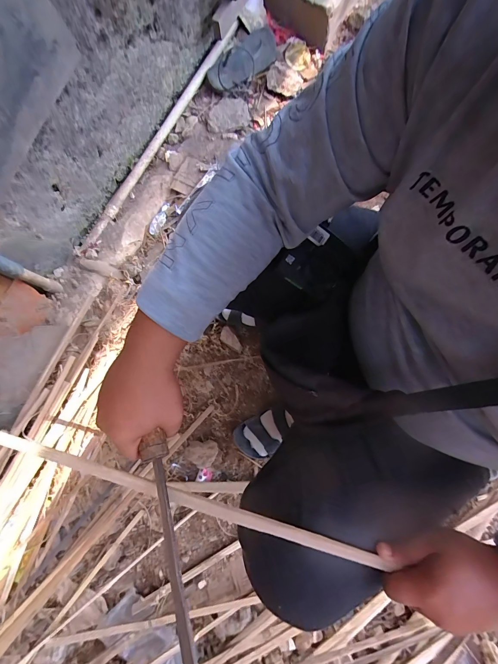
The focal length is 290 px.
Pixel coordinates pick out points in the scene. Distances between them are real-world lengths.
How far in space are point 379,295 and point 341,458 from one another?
208mm

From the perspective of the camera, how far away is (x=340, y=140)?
238mm

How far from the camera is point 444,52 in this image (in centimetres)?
17.0

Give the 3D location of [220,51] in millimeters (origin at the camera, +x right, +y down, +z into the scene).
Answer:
(-85, -849, 880)

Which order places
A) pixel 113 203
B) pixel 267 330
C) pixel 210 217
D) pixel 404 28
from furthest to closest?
pixel 113 203 → pixel 267 330 → pixel 210 217 → pixel 404 28

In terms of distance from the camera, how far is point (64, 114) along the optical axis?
0.578 m

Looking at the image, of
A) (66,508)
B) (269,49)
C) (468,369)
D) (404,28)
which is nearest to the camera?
(404,28)

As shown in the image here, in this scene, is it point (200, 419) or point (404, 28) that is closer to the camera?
point (404, 28)

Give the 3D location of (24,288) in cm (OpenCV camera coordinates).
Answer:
(-51.8, -10.0, 67.2)

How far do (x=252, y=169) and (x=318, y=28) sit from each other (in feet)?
3.182

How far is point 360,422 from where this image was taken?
309 mm

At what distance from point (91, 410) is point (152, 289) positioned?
569mm

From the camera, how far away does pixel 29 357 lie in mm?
687

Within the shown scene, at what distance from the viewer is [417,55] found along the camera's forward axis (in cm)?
18.3

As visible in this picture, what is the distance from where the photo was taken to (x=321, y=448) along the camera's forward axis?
0.380 m

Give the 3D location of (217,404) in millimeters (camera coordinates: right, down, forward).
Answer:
(-80, 183, 735)

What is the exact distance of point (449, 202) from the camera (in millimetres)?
211

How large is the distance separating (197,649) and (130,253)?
0.942 metres

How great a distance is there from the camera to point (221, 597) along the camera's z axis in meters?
0.639

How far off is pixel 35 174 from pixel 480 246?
0.763 metres

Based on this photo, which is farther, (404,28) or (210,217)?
(210,217)

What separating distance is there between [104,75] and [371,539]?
3.107ft
